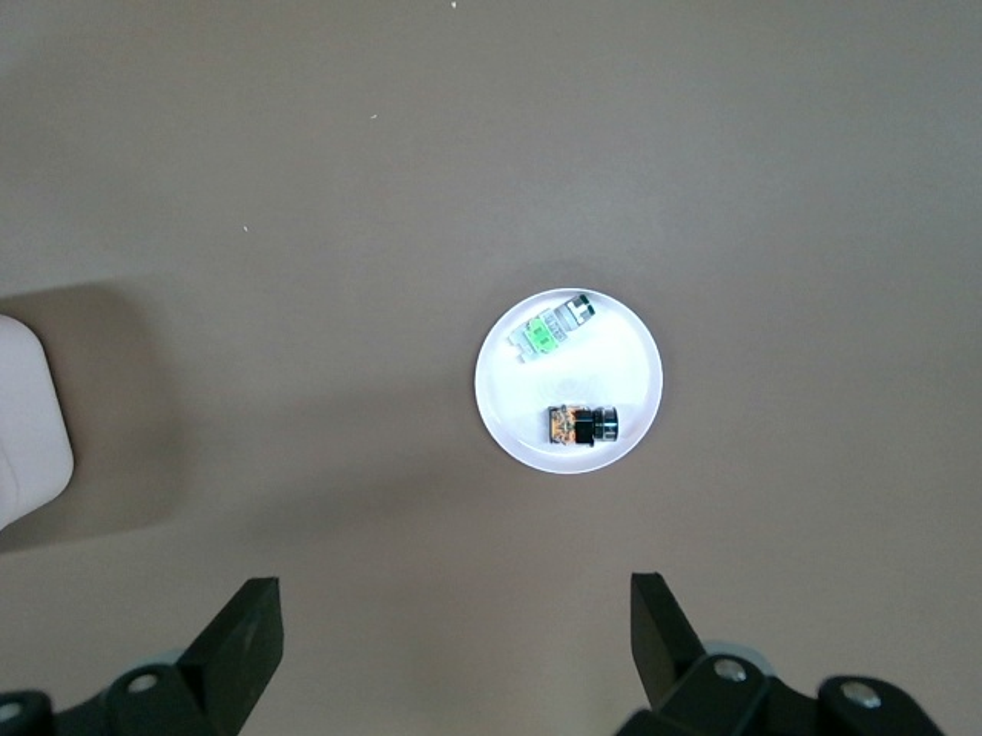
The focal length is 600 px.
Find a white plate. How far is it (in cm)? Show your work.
Location: (608, 364)
Edge pixels: (474, 381), (662, 381)
Apparent size = 662 − 474 = 188 px
Actual size ≈ 18.5 cm
Distance from the camera = focal length × actual size / apparent size = 600 × 18.5 / 188 = 59.0 cm
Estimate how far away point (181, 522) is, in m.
0.620
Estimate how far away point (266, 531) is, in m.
0.621
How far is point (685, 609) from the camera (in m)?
0.629
